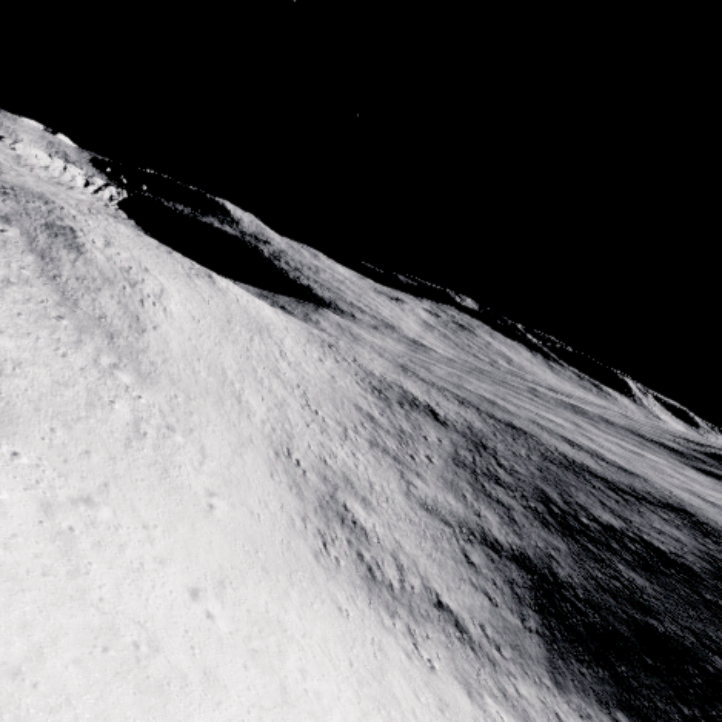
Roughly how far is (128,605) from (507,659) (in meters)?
27.4

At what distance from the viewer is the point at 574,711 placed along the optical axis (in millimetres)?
29219

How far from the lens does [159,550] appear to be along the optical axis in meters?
17.9

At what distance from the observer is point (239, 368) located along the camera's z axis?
42749 mm

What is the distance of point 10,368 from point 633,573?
55170mm

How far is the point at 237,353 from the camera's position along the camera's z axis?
4524cm

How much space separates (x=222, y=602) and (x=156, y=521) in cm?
434

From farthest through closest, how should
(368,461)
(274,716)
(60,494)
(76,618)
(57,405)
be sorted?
(368,461) → (57,405) → (60,494) → (274,716) → (76,618)

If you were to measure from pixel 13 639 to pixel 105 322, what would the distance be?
25813 mm

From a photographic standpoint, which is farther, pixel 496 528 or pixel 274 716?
pixel 496 528

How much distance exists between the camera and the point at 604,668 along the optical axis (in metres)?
34.2

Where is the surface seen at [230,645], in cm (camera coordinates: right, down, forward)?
(-419, 920, 1537)

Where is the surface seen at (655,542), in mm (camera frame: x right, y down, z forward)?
(36137, 22445, 57300)

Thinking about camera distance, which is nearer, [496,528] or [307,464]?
[307,464]

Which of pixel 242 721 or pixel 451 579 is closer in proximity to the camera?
pixel 242 721

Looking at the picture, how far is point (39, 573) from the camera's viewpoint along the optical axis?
477 inches

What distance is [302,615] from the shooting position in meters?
22.0

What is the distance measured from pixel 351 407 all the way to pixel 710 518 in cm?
6292

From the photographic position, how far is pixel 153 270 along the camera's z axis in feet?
150

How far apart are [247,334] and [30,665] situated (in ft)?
142

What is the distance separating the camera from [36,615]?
34.9ft

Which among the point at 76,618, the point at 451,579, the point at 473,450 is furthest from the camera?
the point at 473,450

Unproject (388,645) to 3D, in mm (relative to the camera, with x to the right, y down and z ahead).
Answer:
(1495, 15253, 25116)
